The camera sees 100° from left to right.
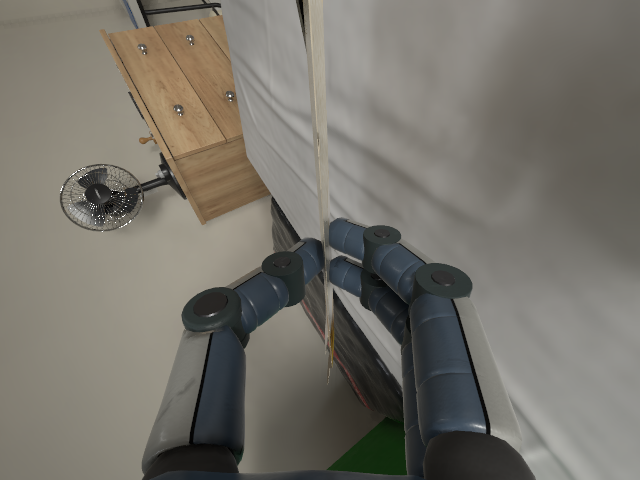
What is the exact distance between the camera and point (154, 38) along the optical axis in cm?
116.8

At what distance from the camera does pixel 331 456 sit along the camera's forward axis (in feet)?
3.156

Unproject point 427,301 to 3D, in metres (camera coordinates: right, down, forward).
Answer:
(0.027, 0.016, 0.067)

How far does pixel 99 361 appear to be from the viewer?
1.001 metres

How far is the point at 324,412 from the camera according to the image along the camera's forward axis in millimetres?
1019

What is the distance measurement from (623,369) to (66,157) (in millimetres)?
1992

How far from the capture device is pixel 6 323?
101.8 centimetres

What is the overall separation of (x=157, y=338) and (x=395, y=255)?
4.085 ft

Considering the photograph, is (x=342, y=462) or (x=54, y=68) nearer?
(x=342, y=462)

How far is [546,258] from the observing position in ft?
0.602

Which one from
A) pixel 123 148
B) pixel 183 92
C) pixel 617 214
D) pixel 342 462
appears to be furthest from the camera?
pixel 123 148

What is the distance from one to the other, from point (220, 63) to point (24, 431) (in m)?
1.532

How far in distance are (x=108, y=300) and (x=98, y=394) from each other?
346mm

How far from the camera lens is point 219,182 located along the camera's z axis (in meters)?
1.124

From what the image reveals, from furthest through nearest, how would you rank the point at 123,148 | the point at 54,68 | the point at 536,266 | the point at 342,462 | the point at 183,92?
1. the point at 54,68
2. the point at 123,148
3. the point at 183,92
4. the point at 342,462
5. the point at 536,266

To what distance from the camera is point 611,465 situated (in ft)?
0.698

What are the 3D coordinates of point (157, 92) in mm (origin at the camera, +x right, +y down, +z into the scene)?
(-627, -569, 1026)

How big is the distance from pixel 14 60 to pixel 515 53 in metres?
2.662

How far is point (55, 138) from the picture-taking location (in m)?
1.415

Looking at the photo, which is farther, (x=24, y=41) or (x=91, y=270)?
(x=24, y=41)

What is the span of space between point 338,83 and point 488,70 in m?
0.160

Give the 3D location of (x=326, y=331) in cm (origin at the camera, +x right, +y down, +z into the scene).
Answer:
(0.5, 7.5, 21.8)

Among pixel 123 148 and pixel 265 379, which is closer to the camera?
pixel 265 379
